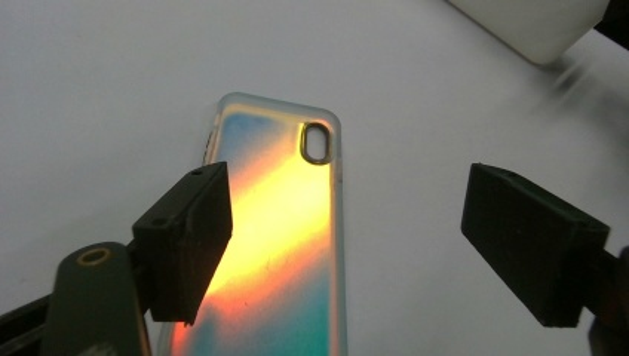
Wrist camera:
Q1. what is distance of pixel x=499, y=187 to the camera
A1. 86 mm

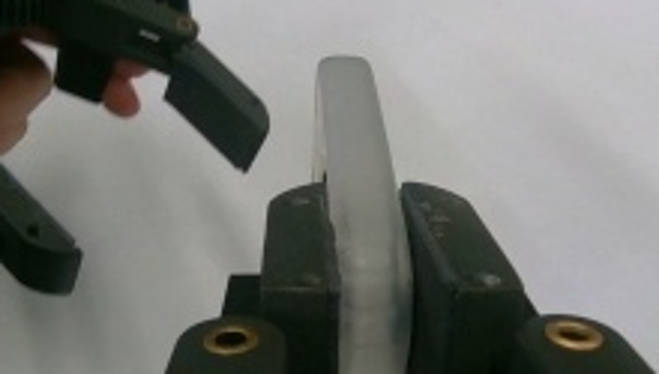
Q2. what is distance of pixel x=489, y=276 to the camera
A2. 79 mm

